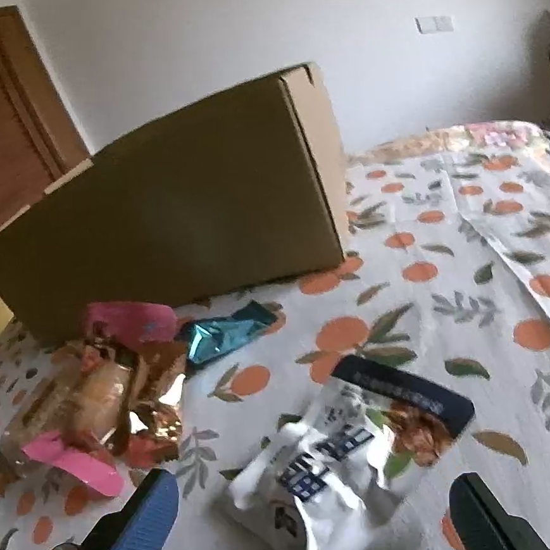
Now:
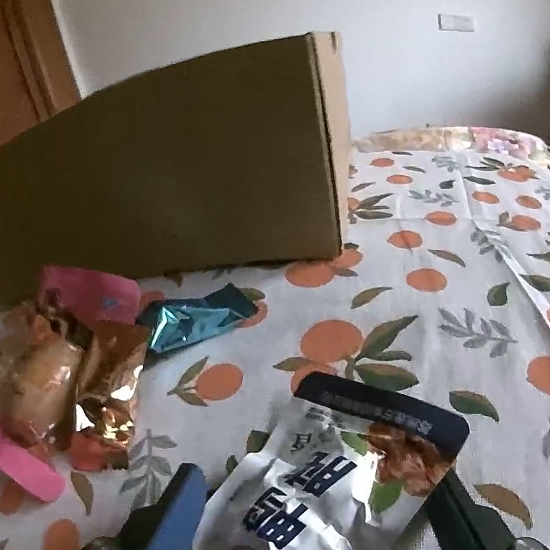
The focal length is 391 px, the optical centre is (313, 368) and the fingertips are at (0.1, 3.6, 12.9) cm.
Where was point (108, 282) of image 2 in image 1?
[146, 310]
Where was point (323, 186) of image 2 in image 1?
[317, 206]
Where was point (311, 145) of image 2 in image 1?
[301, 173]
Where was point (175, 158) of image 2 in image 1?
[188, 199]
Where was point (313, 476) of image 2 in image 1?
[338, 444]
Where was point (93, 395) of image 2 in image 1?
[145, 402]
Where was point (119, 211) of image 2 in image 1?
[146, 250]
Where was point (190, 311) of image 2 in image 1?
[220, 326]
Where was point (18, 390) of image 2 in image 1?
[79, 405]
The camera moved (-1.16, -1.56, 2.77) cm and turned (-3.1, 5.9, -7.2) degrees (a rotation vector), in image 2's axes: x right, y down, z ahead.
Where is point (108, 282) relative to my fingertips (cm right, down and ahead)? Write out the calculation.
Match in image 1: (146, 310)
Lens distortion: too large to triangulate
Estimated depth ≈ 16.3 cm
Right of the camera ≈ -9.7 cm
Down from the camera ≈ -4.0 cm
From the fingertips = (right, down, depth) − fingertips = (-9.7, -4.0, 16.3) − (0.1, 3.6, 12.9) = (-9.8, -7.6, 3.4) cm
Would closing now pinch that exact spot? no
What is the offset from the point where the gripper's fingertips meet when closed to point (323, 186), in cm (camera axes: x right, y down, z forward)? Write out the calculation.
Match in image 1: (317, 206)
Lens distortion: significant, but it mostly cancels in the depth
Without the rotation = (317, 206) rotated by (3.1, -5.9, 7.2) degrees = (299, 180)
Disparity in x = 299 − 323 = -24 px
Pixels from centre = 299 − 313 = -14 px
Depth = (focal length × move right − pixels from centre × move ahead) / disparity = (391 × (-1.16) − (-14) × 2.77) / (-24) = (-453.56 − (-38.78)) / (-24) = -414.78 / (-24) = 17.3 cm
Right of the camera ≈ 0.5 cm
Down from the camera ≈ -8.7 cm
From the fingertips = (right, down, depth) − fingertips = (0.5, -8.7, 17.3) − (0.1, 3.6, 12.9) = (0.4, -12.3, 4.4) cm
Would closing now pinch that exact spot? no
